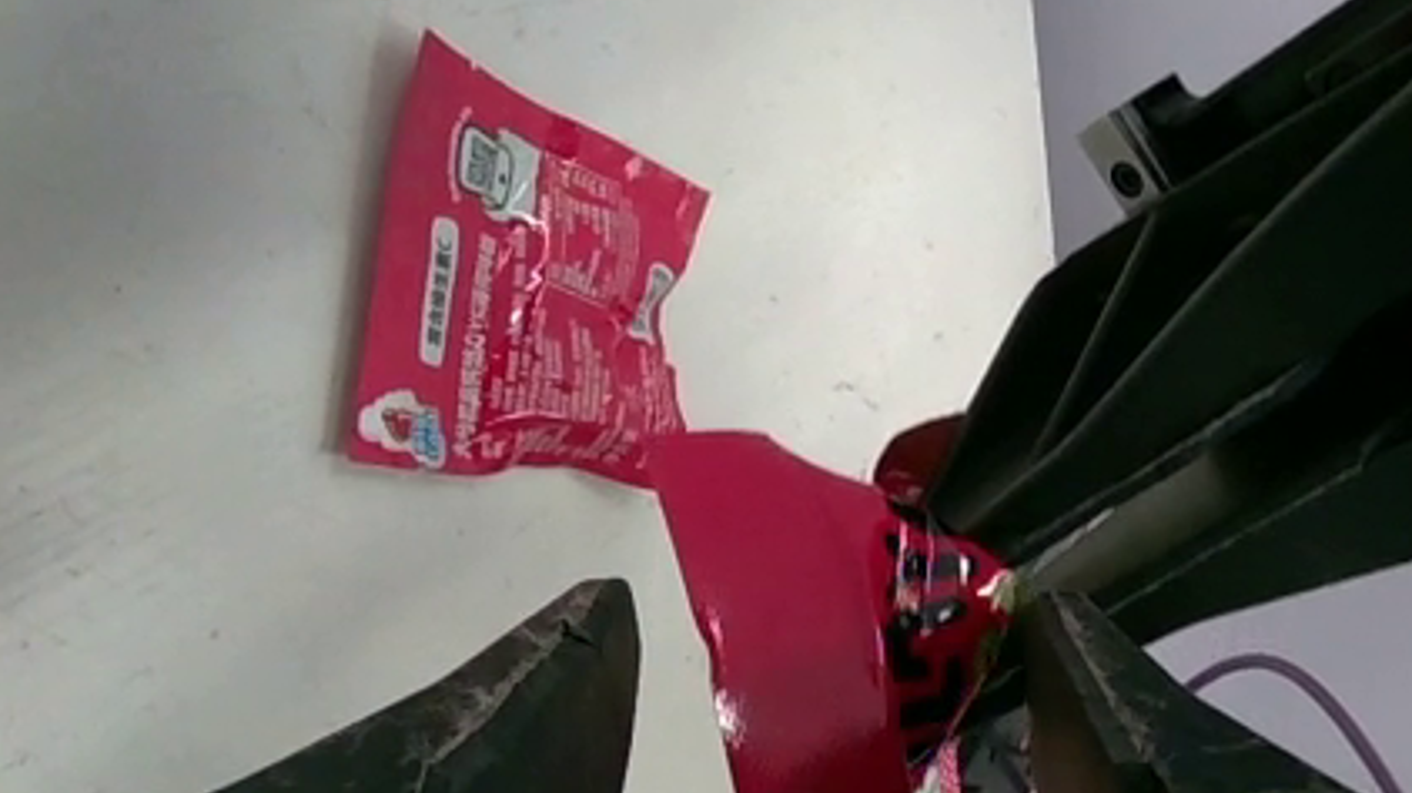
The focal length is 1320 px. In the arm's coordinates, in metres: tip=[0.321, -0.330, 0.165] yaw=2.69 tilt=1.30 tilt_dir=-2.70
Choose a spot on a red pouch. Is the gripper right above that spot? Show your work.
Red pouch: pixel (533, 235)
Spot straight below the gripper: (23, 558)
Offset right in the image: about 0.114 m
Offset up in the image: about 0.065 m
Image right, in the arm's axes = (cos(yaw), sin(yaw)) = (cos(2.69), sin(2.69)) = (-0.900, 0.436)
Image up, in the arm's axes = (-sin(yaw), cos(yaw)) = (-0.436, -0.900)
Move = offset right * image right + offset up * image up = 0.114 * (-0.900, 0.436) + 0.065 * (-0.436, -0.900) = (-0.131, -0.009) m
New position = tip + move = (0.321, -0.330) + (-0.131, -0.009) = (0.190, -0.339) m
Length of the move = sqrt((-0.131)^2 + (-0.009)^2) = 0.131 m
Lined up (within 0.02 m)? 0.131 >= 0.02, so no
